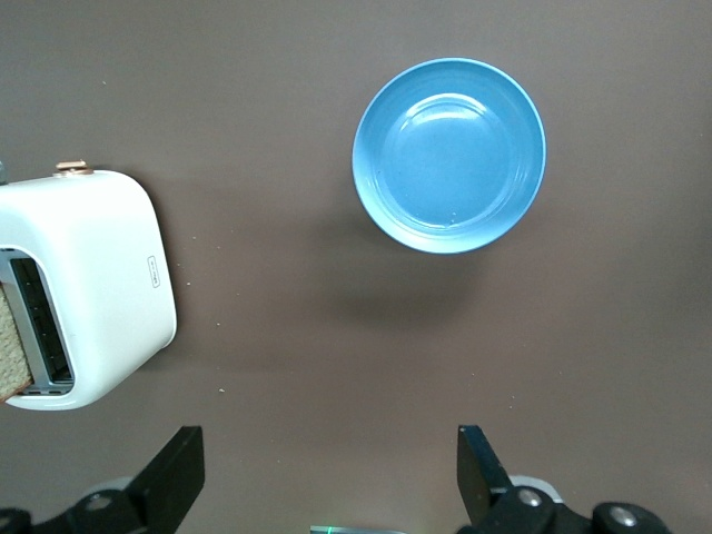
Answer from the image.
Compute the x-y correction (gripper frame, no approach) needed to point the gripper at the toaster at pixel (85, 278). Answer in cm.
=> Left by 24.7 cm, up by 3.5 cm
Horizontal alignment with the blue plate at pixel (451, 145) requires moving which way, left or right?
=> Right
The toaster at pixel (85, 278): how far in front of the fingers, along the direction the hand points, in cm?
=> Roughly 23.9 cm
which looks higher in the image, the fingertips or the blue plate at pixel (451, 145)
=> The blue plate at pixel (451, 145)
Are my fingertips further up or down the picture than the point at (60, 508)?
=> Up
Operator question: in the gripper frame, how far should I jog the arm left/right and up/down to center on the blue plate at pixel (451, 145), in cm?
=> Right by 10.7 cm, up by 17.1 cm
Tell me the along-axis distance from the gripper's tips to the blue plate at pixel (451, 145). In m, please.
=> Roughly 0.314 m
